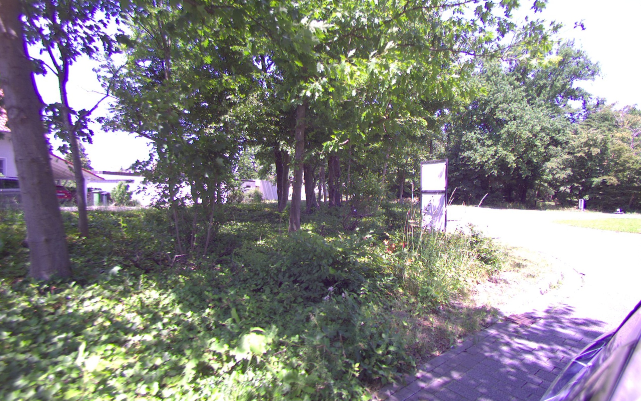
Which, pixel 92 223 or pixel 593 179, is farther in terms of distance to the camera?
pixel 593 179

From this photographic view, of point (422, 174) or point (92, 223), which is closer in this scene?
point (92, 223)

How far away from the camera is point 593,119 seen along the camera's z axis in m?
35.4

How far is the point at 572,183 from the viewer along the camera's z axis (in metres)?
31.9

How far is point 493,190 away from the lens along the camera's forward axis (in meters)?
41.5

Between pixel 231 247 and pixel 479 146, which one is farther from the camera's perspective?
pixel 479 146

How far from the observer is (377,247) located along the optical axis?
700cm

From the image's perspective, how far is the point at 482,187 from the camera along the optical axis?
40.8m

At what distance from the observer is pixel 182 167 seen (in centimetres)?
540

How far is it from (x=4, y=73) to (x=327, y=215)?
13.3 m

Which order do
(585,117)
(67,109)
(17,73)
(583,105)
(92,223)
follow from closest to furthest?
(17,73) → (67,109) → (92,223) → (585,117) → (583,105)

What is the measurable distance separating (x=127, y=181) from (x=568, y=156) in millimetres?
37886

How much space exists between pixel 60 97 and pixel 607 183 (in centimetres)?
3879

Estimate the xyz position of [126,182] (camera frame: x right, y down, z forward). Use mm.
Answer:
(-2863, -205, 5009)

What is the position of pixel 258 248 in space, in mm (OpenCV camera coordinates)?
(-1153, 982, 6587)

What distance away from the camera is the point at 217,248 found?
627 centimetres

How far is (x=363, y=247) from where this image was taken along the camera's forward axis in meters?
7.47

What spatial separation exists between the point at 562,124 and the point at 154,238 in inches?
1567

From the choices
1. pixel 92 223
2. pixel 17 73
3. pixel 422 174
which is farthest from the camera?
pixel 422 174

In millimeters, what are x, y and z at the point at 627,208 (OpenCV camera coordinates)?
(27620, 981, 29453)

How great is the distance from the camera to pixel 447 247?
630cm

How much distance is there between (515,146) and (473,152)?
15.4 ft

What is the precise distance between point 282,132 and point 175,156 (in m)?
7.19
